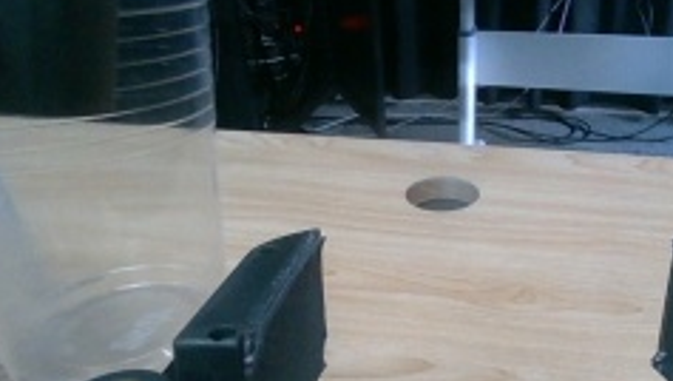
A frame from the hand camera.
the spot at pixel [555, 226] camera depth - 36.4cm
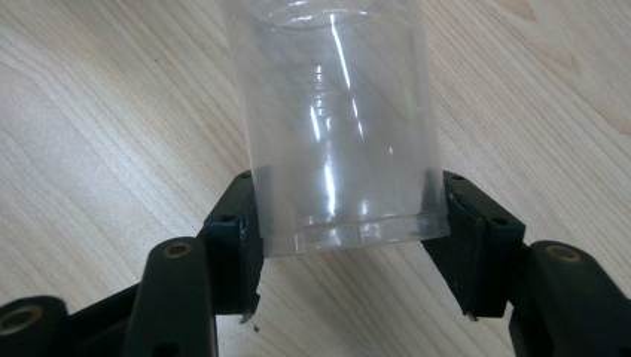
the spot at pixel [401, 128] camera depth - 7.9cm
